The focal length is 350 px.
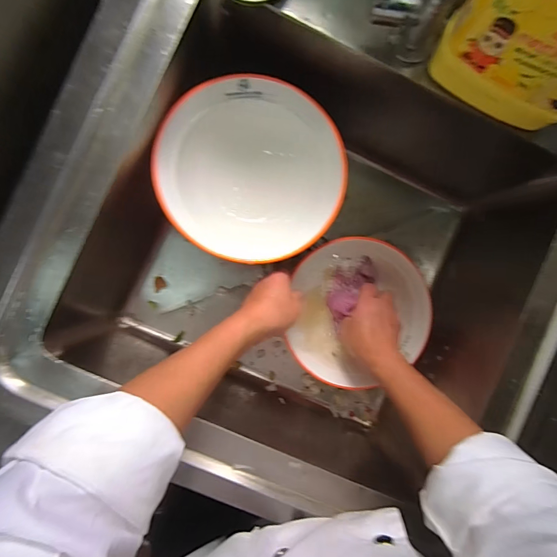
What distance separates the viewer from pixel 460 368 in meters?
0.512

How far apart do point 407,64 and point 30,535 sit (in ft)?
1.611

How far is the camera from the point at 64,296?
0.345 m

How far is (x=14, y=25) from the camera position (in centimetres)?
30.9

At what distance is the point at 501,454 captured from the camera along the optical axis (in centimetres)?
28.9

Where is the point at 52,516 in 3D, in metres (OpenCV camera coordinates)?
(-0.127, 0.134, 0.196)

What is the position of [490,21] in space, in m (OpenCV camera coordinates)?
(0.169, -0.206, 0.278)

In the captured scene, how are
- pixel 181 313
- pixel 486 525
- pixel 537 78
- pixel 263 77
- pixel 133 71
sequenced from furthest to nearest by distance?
1. pixel 181 313
2. pixel 263 77
3. pixel 133 71
4. pixel 537 78
5. pixel 486 525

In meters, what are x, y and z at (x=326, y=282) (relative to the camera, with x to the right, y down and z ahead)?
(0.071, 0.005, 0.515)

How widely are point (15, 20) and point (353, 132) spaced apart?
0.471m

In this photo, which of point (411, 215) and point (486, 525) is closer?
point (486, 525)

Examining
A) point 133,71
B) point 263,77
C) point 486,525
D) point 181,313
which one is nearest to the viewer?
point 486,525

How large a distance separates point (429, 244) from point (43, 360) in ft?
1.834

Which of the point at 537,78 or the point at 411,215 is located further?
the point at 411,215

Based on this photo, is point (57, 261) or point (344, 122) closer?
point (57, 261)

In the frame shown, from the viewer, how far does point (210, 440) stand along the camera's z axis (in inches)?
13.71

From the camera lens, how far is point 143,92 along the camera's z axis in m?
0.341

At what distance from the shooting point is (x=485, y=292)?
49.9 cm

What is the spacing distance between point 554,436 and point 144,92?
1.812 feet

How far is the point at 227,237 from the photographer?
17.39 inches

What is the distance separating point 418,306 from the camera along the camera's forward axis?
0.498 metres

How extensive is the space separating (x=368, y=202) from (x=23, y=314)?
485 millimetres

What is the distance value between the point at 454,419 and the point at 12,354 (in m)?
0.432
